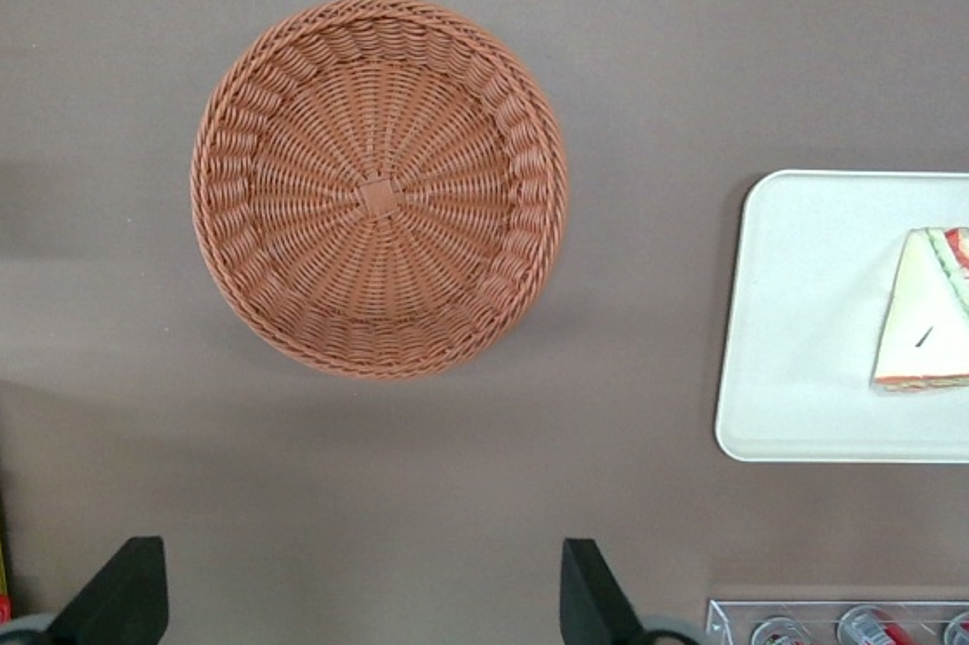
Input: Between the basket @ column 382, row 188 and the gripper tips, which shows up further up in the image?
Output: The basket @ column 382, row 188.
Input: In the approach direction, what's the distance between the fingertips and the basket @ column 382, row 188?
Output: 42.1cm.
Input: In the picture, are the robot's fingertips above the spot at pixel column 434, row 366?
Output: No.
